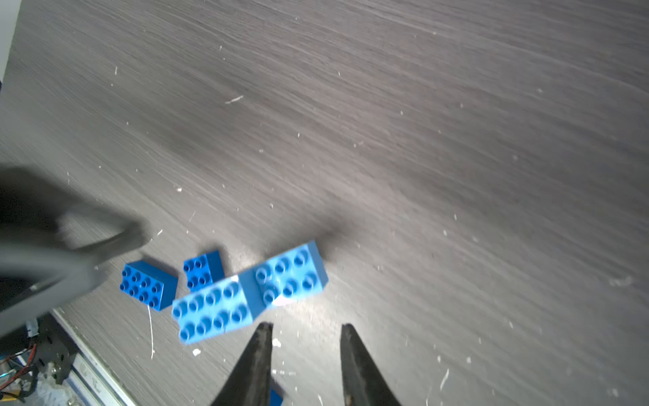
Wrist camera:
Of the spot at [48, 261] and the spot at [138, 257], which lies nearer to the camera?
Answer:
spot at [48, 261]
How far apart, point to point, are the spot at [138, 257] and the spot at [460, 304], in centimeters?
Answer:
35.8
Could you estimate how far the spot at [509, 380] is from the camera, in centimeters?
Answer:
17.4
